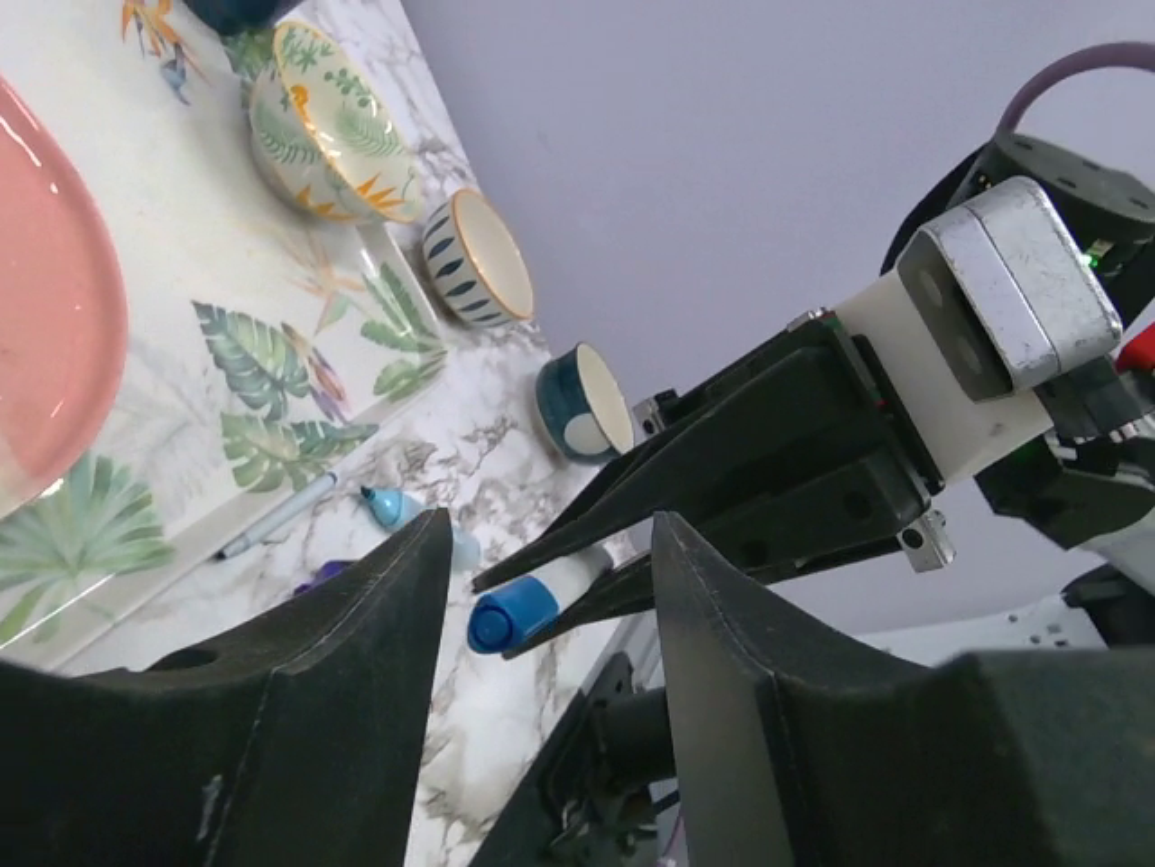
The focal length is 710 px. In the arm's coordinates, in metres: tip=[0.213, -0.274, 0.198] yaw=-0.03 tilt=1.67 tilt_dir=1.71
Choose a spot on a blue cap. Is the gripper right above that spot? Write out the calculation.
Blue cap: at (518, 609)
Spot straight below the gripper: (41, 741)
Gap right in the picture ≈ 0.011 m
Gap up in the picture ≈ -0.007 m (measured parallel to the ground, though from here the point appears above the landing spot)
Picture right, in the arm's axes = (cos(yaw), sin(yaw)) = (cos(-0.03), sin(-0.03)) = (1.000, -0.030)
Picture up, in the arm's axes = (-sin(yaw), cos(yaw)) = (0.030, 1.000)
Move = gap right × picture right + gap up × picture up = 0.011 × (1.000, -0.030) + (-0.007) × (0.030, 1.000) = (0.011, -0.007) m
New position = tip + move = (0.213, -0.274) + (0.011, -0.007) = (0.224, -0.281) m
Length of the move = √(0.011² + (-0.007)²) = 0.013 m
Lined up (within 0.02 m)? 0.013 < 0.02, so yes
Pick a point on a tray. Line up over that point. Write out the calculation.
Tray: at (282, 329)
Spot straight below the gripper: (41, 741)
Gap right in the picture ≈ -0.010 m (measured parallel to the ground, though from here the point appears right of the landing spot)
Gap up in the picture ≈ 0.220 m
Picture right, in the arm's axes = (cos(yaw), sin(yaw)) = (cos(-0.03), sin(-0.03)) = (1.000, -0.030)
Picture up, in the arm's axes = (-sin(yaw), cos(yaw)) = (0.030, 1.000)
Move = gap right × picture right + gap up × picture up = -0.010 × (1.000, -0.030) + 0.220 × (0.030, 1.000) = (-0.003, 0.220) m
New position = tip + move = (0.213, -0.274) + (-0.003, 0.220) = (0.210, -0.054) m
Length of the move = √((-0.003)² + 0.220²) = 0.220 m
Lined up before the move (within 0.02 m)? 0.220 ≥ 0.02, so no
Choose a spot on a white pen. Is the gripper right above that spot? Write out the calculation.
White pen: at (322, 483)
Spot straight below the gripper: (41, 741)
Gap right in the picture ≈ 0.048 m
Gap up in the picture ≈ 0.157 m
Picture right, in the arm's axes = (cos(yaw), sin(yaw)) = (cos(-0.03), sin(-0.03)) = (1.000, -0.030)
Picture up, in the arm's axes = (-sin(yaw), cos(yaw)) = (0.030, 1.000)
Move = gap right × picture right + gap up × picture up = 0.048 × (1.000, -0.030) + 0.157 × (0.030, 1.000) = (0.053, 0.156) m
New position = tip + move = (0.213, -0.274) + (0.053, 0.156) = (0.266, -0.118) m
Length of the move = √(0.053² + 0.156²) = 0.165 m
Lined up (within 0.02 m)? 0.165 ≥ 0.02, so no
